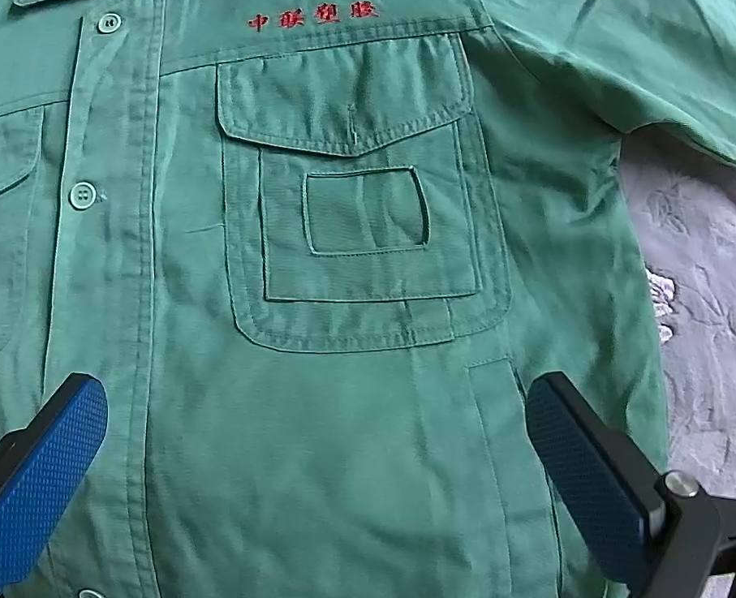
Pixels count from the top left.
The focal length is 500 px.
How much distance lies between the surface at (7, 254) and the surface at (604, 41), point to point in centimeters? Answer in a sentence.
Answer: The direct distance between the surface at (7, 254) and the surface at (604, 41) works out to 32.9 cm.
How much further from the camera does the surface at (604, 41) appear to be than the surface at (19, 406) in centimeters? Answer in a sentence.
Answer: The surface at (604, 41) is more remote from the camera than the surface at (19, 406) by 3.4 cm.
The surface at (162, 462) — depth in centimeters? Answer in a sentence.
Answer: The surface at (162, 462) lies at roughly 18.9 cm from the camera.
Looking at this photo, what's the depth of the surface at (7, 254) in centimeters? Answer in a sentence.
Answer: The depth of the surface at (7, 254) is 19.9 cm.
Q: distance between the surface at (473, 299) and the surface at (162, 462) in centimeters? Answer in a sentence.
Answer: The vector from the surface at (473, 299) to the surface at (162, 462) has a length of 14.6 cm.
